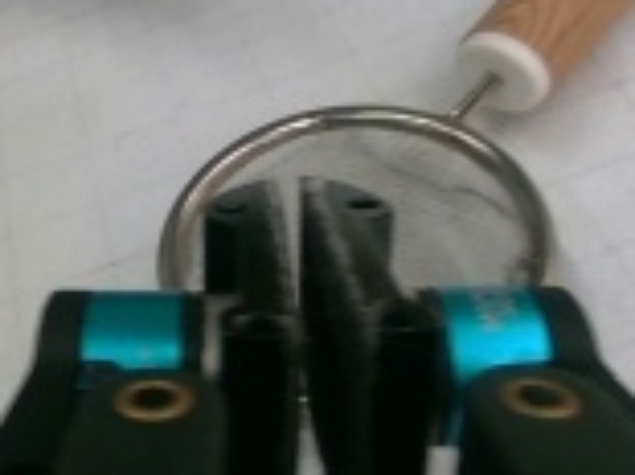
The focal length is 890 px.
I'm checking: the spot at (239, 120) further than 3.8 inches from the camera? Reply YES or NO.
YES.

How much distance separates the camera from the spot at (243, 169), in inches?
I'd estimate 8 inches.

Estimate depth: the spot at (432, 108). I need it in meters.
It's 0.21 meters away.

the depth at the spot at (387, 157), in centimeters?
The camera is 19 centimeters from the spot at (387, 157).

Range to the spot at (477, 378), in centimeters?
It's 7 centimeters away.

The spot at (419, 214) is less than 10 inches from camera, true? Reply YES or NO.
YES.

